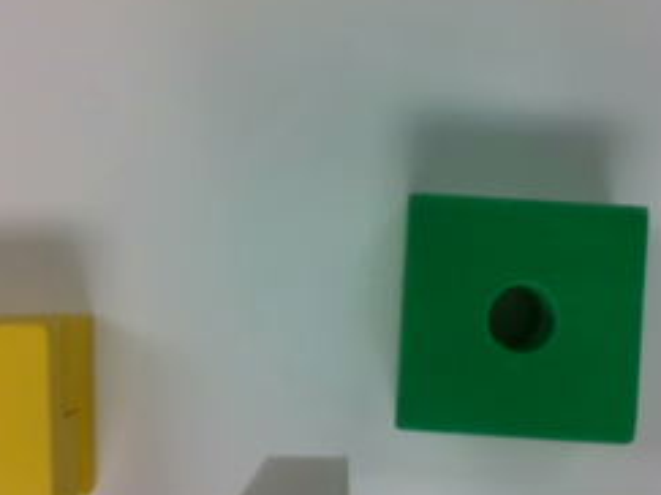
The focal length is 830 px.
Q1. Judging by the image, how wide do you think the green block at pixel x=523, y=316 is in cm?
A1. 5.9 centimetres

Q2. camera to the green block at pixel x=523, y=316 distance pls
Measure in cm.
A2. 23.1 centimetres

